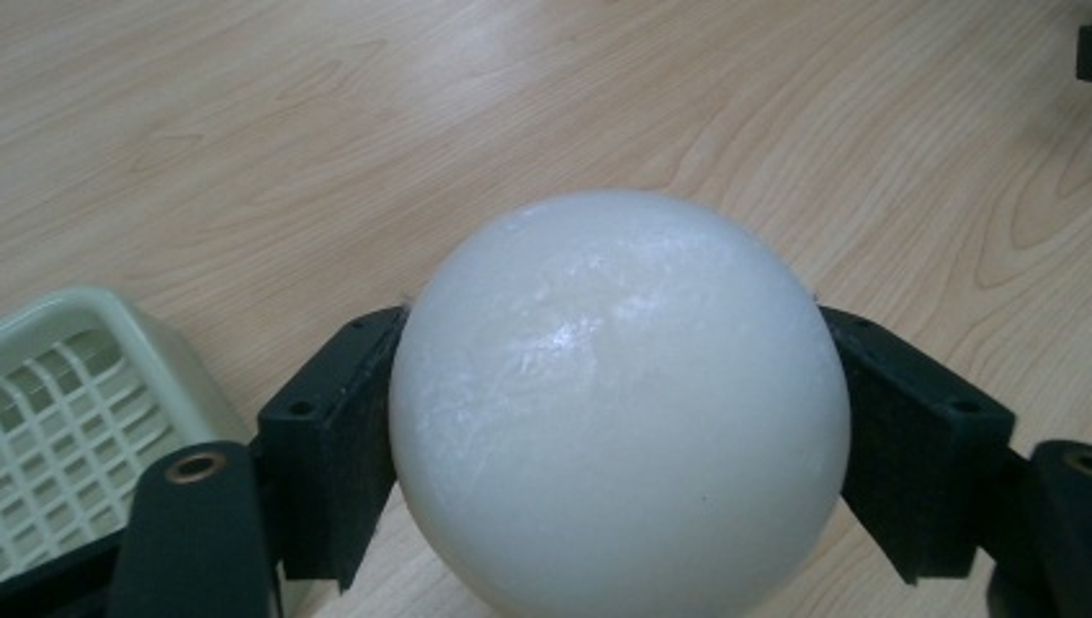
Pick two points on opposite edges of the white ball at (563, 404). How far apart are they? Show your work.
True size ≈ 6.1 cm
Edge pixels: (392, 404), (846, 404)
Size in the image = 846 − 392 = 454 px
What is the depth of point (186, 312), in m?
0.21
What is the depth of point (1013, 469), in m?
0.07
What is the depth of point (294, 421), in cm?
6.5
